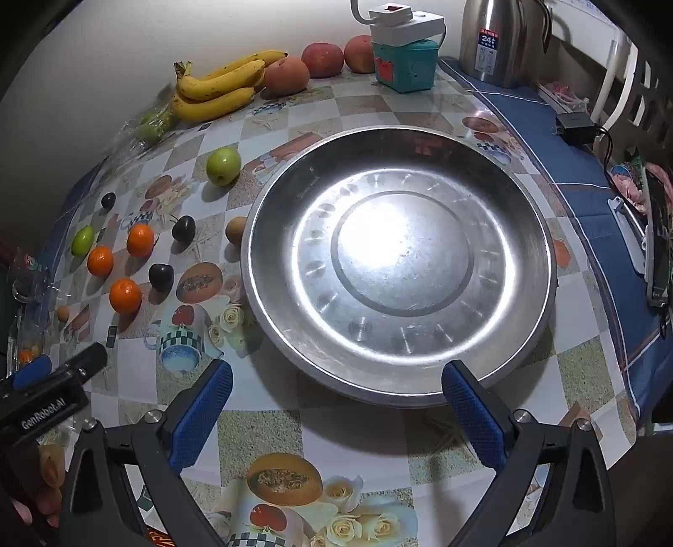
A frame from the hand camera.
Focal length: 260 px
deeper object, the surface at (416, 113) vs the surface at (162, 383):
surface at (416, 113)
distant one of the surface at (415, 316), the surface at (300, 164):
surface at (300, 164)
estimated depth of the surface at (543, 296) (centimetres):
13.4
